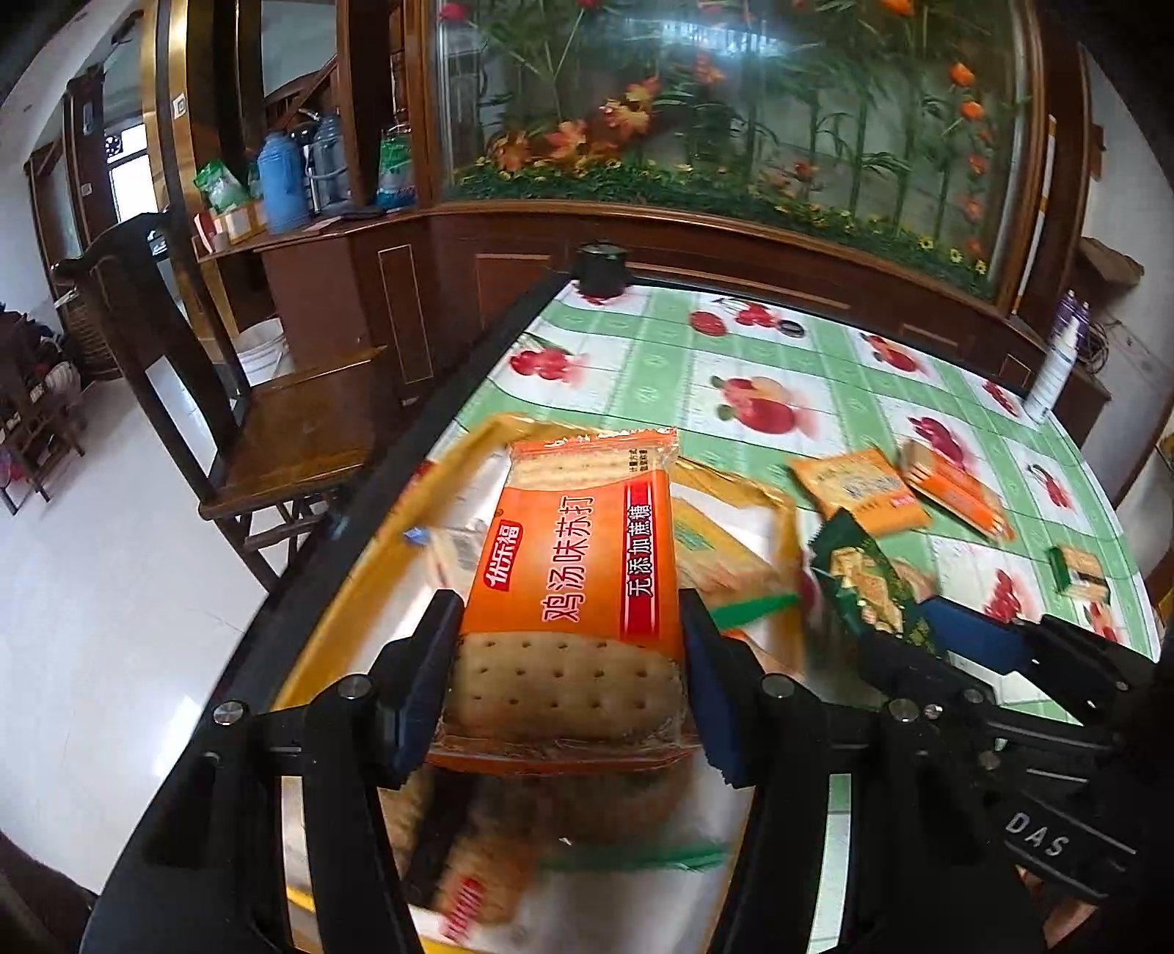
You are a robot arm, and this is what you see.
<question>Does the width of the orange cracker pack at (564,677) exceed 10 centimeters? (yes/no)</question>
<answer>No</answer>
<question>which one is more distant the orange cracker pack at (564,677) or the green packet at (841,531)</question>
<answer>The green packet</answer>
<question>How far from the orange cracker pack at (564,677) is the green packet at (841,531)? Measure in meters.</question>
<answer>Around 0.123 meters</answer>
